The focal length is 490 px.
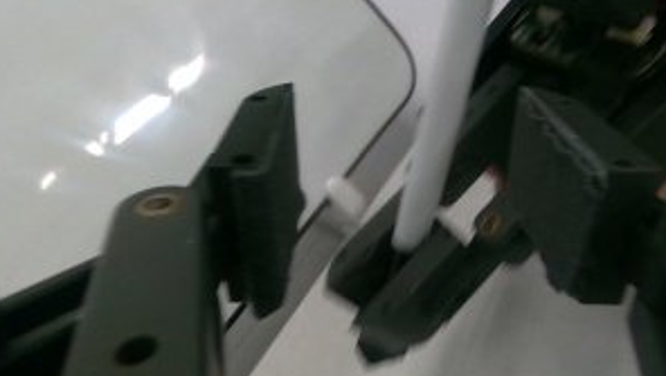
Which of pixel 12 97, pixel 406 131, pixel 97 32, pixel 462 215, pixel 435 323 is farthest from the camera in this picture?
pixel 406 131

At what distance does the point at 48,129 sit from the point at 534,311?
0.221 metres

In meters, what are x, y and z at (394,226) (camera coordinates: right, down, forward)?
(0.018, 0.011, 0.143)

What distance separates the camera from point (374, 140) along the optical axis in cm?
26.8

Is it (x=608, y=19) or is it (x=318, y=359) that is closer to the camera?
(x=608, y=19)

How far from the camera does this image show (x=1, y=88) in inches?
7.33

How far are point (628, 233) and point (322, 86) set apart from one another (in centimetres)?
19.6

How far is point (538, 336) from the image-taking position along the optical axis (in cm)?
22.0

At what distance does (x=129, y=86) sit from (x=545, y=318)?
21.3 cm

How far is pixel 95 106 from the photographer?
20.1cm

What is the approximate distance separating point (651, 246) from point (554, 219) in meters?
0.020

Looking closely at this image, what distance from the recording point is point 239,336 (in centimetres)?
23.3

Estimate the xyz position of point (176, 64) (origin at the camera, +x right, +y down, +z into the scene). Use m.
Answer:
(-0.068, -0.055, 0.221)

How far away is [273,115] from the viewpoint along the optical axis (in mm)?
97

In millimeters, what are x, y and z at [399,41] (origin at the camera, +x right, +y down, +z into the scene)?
(42, -90, 297)

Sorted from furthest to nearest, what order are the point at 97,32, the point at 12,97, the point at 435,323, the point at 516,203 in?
1. the point at 97,32
2. the point at 12,97
3. the point at 435,323
4. the point at 516,203

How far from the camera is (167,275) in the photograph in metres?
0.063

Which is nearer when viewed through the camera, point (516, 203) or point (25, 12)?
point (516, 203)

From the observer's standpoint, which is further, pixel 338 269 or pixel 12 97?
pixel 12 97

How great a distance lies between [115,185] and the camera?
19.6 centimetres

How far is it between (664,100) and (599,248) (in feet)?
0.188

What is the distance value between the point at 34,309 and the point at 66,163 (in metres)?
0.131

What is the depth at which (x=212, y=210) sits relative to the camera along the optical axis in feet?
0.274
